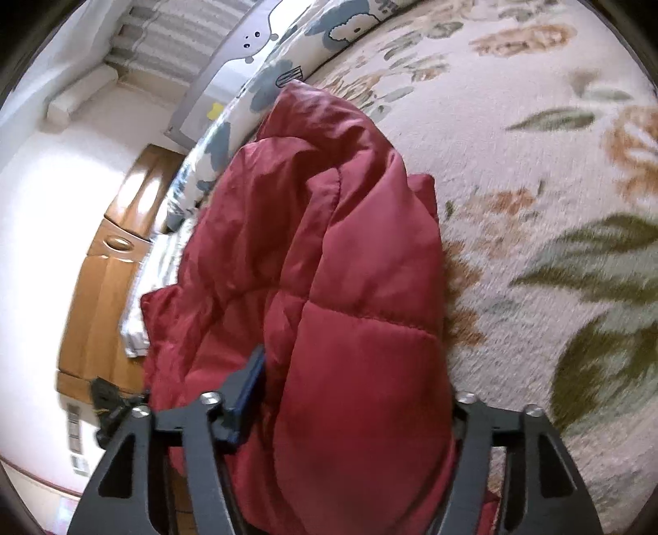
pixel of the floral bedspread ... (x=534, y=205)
